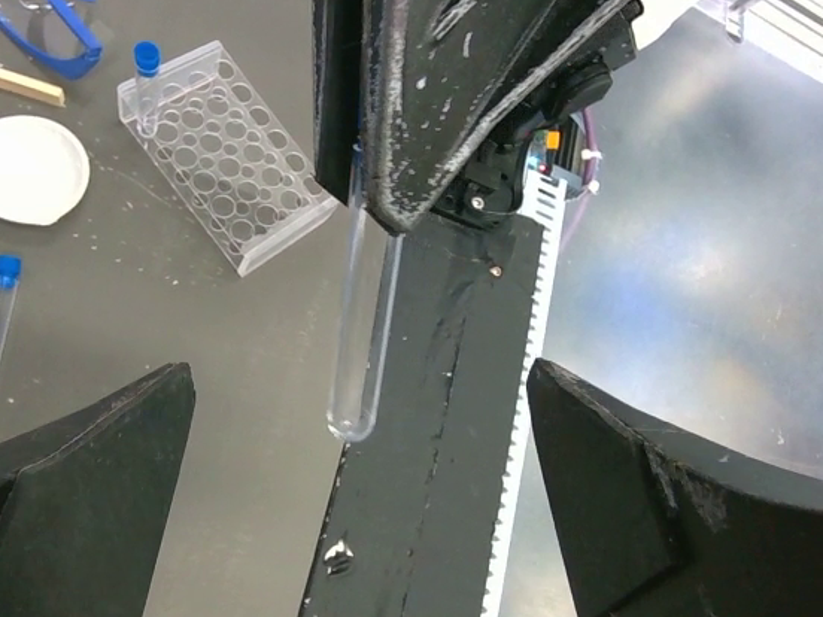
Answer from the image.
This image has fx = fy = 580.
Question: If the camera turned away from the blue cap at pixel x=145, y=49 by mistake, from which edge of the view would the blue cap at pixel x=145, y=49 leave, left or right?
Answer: left

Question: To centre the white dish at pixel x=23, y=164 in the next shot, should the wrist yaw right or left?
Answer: left

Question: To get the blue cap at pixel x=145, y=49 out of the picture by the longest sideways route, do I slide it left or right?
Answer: right

